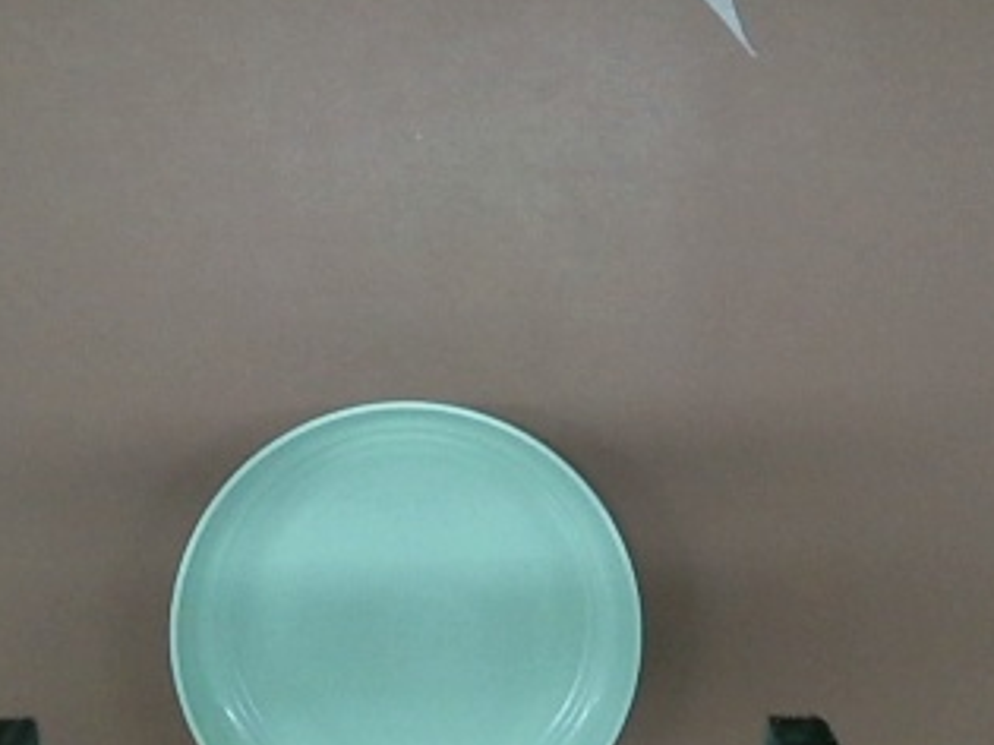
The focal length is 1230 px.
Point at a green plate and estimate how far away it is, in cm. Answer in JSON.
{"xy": [405, 601], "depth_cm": 53.8}
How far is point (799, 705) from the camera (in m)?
0.541
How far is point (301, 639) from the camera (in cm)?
53.7
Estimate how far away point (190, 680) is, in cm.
51.9
